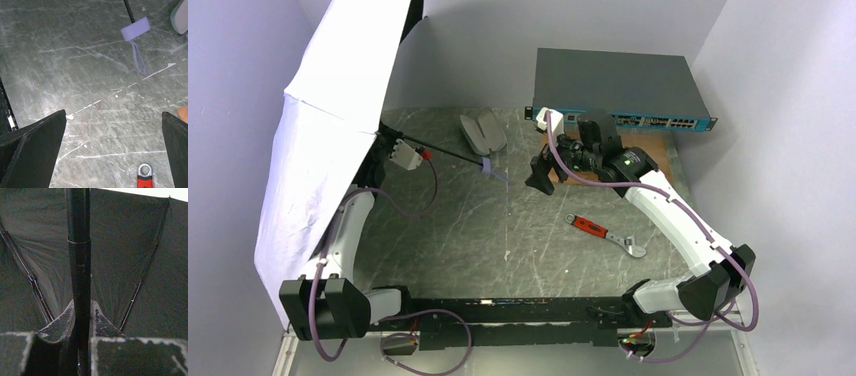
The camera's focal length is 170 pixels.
Input: Are the gripper and the little lavender handle at pixel [135, 28] aligned to within 1.9 cm?
A: Yes B: No
Output: B
Input: How far does the hand have to reach forward to get level with the little lavender handle at pixel [135, 28]?
A: 19.1 cm B: 33.8 cm
Output: A
